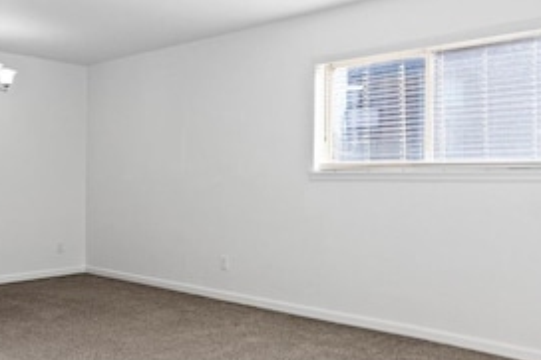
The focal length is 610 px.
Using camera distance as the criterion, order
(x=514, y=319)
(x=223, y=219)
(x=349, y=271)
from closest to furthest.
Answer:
1. (x=514, y=319)
2. (x=349, y=271)
3. (x=223, y=219)

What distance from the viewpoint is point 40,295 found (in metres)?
5.78

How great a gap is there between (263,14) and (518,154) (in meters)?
2.30

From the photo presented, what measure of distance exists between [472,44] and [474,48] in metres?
0.04

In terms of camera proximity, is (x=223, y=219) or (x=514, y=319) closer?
(x=514, y=319)

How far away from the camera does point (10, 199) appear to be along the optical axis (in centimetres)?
654

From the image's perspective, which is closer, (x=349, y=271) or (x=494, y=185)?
(x=494, y=185)

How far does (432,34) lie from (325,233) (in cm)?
169

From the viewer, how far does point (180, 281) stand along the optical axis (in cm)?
601

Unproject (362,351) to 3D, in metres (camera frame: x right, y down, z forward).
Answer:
(0.60, 1.10, 3.88)

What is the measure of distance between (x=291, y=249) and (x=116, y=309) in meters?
1.56

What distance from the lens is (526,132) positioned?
3.76 m

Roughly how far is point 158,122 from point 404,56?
9.33ft

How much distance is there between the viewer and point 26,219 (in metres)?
6.68

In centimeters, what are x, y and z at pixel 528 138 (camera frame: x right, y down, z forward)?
(161, -26, 374)

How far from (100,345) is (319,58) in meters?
2.66

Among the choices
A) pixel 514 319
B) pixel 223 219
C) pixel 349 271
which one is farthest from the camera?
pixel 223 219

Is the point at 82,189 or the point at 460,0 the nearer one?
the point at 460,0

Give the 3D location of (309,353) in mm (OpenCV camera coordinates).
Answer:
(252, 1100, 3860)

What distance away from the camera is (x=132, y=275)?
6556mm

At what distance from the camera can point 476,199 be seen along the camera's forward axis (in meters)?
3.88

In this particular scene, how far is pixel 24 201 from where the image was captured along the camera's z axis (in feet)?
21.8

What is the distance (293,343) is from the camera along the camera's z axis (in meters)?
4.09
